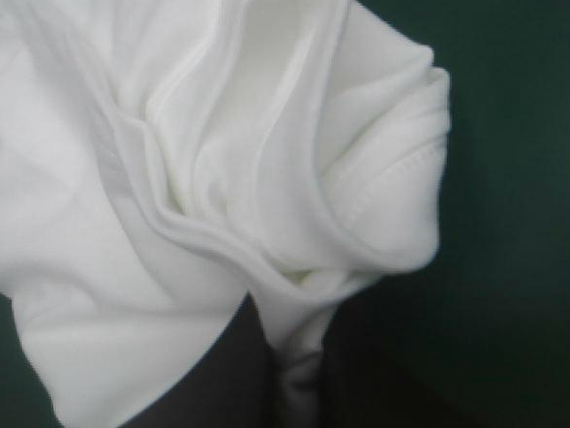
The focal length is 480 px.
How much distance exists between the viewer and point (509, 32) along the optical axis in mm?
107

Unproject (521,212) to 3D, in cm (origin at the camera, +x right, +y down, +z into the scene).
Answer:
(5.1, 0.0, 10.5)

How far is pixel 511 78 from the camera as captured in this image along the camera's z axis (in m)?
0.107

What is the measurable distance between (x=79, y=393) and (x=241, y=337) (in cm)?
6.7

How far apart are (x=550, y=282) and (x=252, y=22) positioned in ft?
0.307

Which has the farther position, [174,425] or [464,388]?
[464,388]

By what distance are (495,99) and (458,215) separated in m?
0.028

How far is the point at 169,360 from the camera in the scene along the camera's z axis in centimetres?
12.7

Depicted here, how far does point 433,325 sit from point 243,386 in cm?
5.8

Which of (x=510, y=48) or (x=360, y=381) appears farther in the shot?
(x=510, y=48)

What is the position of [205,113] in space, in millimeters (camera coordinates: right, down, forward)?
(-21, -26, 124)

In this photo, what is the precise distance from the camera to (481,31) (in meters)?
0.111

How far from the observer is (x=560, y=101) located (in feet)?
0.331

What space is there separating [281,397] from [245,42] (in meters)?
0.087

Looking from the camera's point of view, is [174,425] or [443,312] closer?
[174,425]

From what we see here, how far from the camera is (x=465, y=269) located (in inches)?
4.38

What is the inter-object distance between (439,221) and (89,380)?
3.95 inches

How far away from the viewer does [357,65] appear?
117mm

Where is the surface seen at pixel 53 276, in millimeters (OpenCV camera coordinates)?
(-68, 18, 144)

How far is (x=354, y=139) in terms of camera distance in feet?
0.379

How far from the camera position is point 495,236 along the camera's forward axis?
4.24 inches
